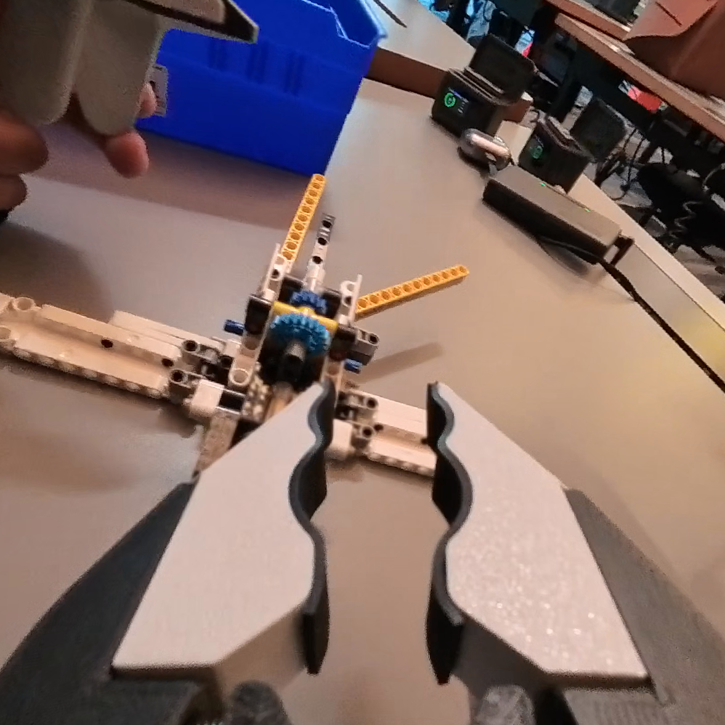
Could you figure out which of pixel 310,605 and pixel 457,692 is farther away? pixel 457,692
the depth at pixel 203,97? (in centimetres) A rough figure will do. 35
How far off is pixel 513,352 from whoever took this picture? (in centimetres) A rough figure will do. 33
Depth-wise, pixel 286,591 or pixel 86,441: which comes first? pixel 286,591
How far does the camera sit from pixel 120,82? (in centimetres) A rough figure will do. 21
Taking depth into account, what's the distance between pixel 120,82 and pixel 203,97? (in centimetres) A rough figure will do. 15
